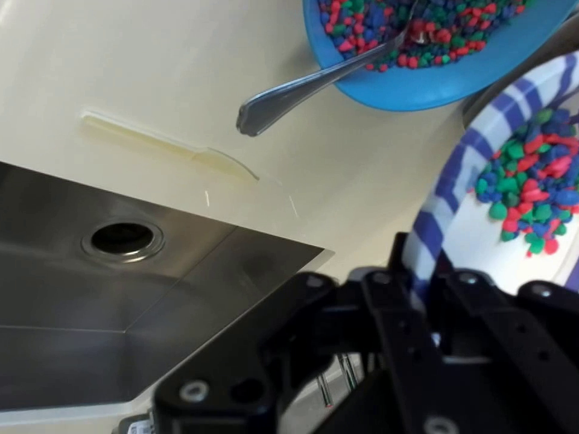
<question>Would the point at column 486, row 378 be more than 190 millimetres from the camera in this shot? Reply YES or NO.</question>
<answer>NO</answer>
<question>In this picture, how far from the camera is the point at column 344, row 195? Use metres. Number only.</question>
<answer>0.477</answer>
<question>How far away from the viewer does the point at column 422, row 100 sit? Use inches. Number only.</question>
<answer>12.0</answer>
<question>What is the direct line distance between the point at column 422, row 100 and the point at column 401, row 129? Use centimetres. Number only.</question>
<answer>10.7</answer>
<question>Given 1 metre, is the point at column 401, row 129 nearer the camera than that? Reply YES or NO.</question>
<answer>YES</answer>
